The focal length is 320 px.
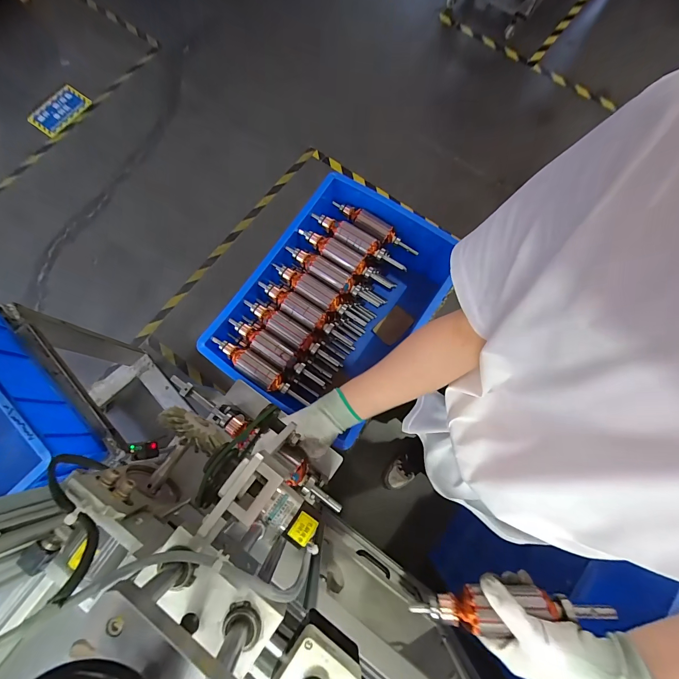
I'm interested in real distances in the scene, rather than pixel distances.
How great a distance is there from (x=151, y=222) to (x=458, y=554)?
2.25m

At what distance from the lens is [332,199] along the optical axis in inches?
28.80

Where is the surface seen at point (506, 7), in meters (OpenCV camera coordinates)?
(0.730, -1.447, 1.435)

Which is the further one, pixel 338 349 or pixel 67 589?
pixel 338 349

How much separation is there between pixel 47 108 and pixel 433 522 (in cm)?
254.2

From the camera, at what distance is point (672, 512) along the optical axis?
227mm

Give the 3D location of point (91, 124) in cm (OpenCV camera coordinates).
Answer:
(-115.3, -100.2, 151.2)

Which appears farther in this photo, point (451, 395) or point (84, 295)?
point (84, 295)

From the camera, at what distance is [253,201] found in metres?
1.89

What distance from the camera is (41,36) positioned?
4.595ft

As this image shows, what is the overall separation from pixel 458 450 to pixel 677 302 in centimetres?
28.8

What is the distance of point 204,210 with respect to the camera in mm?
1894

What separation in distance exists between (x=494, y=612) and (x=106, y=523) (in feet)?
1.33

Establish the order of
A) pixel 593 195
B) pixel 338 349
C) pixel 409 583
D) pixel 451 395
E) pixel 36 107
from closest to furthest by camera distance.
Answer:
pixel 593 195, pixel 451 395, pixel 338 349, pixel 409 583, pixel 36 107

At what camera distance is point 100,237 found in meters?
1.48

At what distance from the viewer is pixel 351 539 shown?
110.2 centimetres

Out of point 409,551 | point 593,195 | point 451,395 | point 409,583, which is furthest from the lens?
point 409,551

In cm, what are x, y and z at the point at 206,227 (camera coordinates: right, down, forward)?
(-82.6, -69.4, 201.7)

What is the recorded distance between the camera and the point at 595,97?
5.883ft

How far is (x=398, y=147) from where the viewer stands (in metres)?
1.77

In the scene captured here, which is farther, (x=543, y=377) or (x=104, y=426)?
(x=104, y=426)

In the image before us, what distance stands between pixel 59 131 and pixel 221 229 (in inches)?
32.96

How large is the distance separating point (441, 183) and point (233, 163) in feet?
4.09
